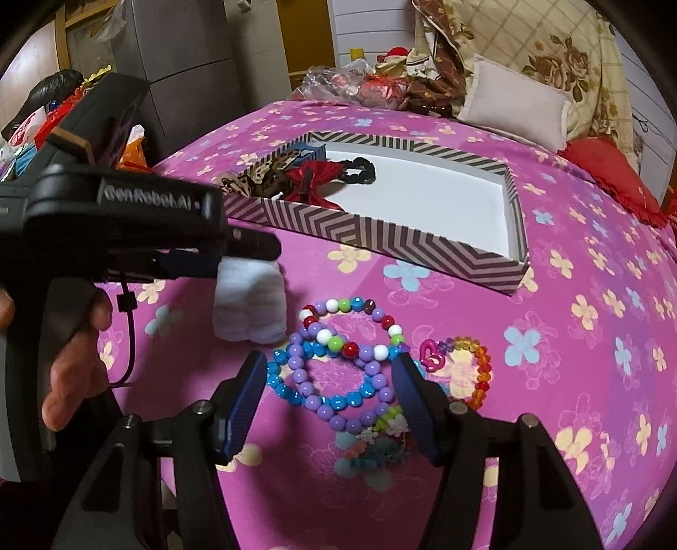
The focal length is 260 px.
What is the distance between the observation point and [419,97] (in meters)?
0.686

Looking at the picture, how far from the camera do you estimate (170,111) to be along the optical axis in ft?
2.861

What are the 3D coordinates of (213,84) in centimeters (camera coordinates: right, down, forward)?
(-61.2, -110.7, 97.1)

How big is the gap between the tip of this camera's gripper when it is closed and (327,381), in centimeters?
3.7

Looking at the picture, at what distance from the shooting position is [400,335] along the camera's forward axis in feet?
0.537

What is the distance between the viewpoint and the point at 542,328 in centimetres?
15.5

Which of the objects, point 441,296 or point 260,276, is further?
point 441,296

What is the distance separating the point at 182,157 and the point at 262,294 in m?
0.652

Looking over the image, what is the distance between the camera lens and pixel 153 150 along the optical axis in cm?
102.2

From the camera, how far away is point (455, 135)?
1.432 ft

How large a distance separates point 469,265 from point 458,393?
0.099 metres

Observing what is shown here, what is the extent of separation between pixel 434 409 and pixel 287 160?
0.317m

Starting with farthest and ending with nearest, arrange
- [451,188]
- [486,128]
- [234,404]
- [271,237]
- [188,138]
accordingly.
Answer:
[188,138], [486,128], [451,188], [271,237], [234,404]

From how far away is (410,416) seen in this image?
8.9 cm

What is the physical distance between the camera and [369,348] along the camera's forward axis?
144mm

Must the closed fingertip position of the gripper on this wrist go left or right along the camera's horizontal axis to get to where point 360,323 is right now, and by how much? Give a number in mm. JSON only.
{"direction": "right", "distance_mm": 23}

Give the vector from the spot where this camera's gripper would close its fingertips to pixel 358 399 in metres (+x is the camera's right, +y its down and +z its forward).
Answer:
(0.018, 0.028, 0.013)

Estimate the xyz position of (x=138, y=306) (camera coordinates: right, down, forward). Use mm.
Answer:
(-200, 17, 223)

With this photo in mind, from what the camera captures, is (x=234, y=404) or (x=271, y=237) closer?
(x=234, y=404)

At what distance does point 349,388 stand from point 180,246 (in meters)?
0.125

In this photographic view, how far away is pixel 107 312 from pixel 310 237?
0.634 ft

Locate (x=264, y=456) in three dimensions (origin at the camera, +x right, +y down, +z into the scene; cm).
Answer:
(-3.7, 10.0, 12.9)

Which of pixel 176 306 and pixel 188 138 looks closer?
pixel 176 306

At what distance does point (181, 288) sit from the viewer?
0.230m

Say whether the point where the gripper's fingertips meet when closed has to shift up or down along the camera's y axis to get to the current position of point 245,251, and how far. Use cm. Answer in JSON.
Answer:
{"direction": "up", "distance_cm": 5.8}

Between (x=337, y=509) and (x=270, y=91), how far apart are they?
191.3 centimetres

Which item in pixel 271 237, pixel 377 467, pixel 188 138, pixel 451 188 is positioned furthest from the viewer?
pixel 188 138
